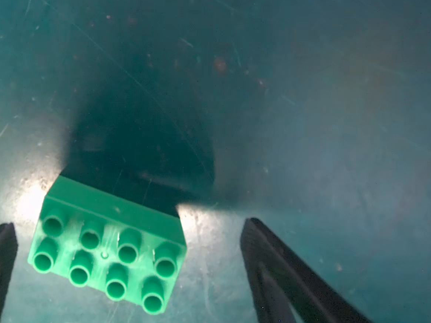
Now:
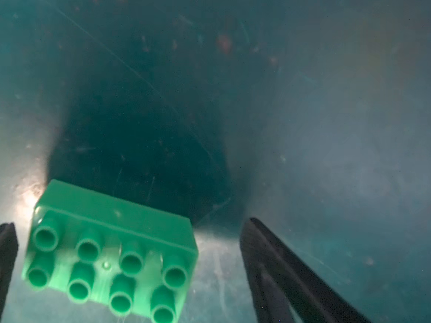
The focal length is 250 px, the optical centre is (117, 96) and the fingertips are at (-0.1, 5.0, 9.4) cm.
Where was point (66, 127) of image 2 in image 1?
[75, 129]
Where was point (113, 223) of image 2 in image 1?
[113, 218]
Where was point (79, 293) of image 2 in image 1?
[79, 278]
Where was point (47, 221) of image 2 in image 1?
[54, 211]
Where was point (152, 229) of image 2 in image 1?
[146, 225]
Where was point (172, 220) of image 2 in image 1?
[165, 219]
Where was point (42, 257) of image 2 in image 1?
[47, 243]
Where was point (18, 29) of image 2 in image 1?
[37, 40]
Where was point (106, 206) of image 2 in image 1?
[107, 202]
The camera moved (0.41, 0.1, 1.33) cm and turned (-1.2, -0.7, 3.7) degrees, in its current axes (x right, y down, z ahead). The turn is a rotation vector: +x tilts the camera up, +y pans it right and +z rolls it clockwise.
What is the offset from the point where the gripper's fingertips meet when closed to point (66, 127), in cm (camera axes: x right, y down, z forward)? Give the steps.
Same point in image 1: (75, 129)
Lens distortion: small
Without the rotation = (75, 129) rotated by (1.2, 0.7, -3.7) degrees = (80, 126)
Parallax in x = 80 - 66 = 14 px
Pixels from centre = 80 - 117 = -37 px
Depth = (focal length * move right - pixels from centre * move ahead) / parallax = (250 * 0.41 - (-37) * 1.33) / 14 = (102.5 - (-49.21)) / 14 = 151.71 / 14 = 10.8 cm
Right of the camera = (x - centre x) * depth / focal length = (66 - 117) * 10.8 / 250 = -2.2 cm
Down from the camera = (y - centre y) * depth / focal length = (127 - 96) * 10.8 / 250 = 1.3 cm
Offset = (right, down, depth) - fingertips = (-2.2, 1.3, 10.8) - (-0.1, 5.0, 9.4) = (-2.1, -3.7, 1.4) cm
Between the fingers? no
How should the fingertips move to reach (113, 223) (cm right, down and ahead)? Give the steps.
Same point in image 1: (113, 218)
Lens distortion: small, but non-square pixels can throw off triangulation
Depth: about 9.5 cm
Right of the camera: about -0.2 cm
Down from the camera: about 4.5 cm
Offset = (right, down, depth) - fingertips = (-0.2, 4.5, 9.5) - (-0.1, 5.0, 9.4) = (-0.1, -0.5, 0.1) cm
Between the fingers? yes
